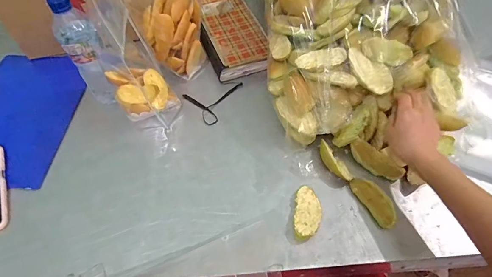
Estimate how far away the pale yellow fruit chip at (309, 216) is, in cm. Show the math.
Edges: (304, 185), (304, 240)
Real span ~ 8.7 cm
Span in pixels = 240 - 185 = 55 px
Focal length ~ 320 px
Depth = focal length * real span / span in pixels = 320 * 8.7 / 55 = 50.6 cm
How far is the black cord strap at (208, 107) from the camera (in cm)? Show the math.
Edges: (182, 96), (243, 84)
Real span ~ 12.9 cm
Span in pixels = sqrt((243 - 182)**2 + (96 - 84)**2) = 62 px
Depth = focal length * real span / span in pixels = 320 * 12.9 / 62 = 66.6 cm
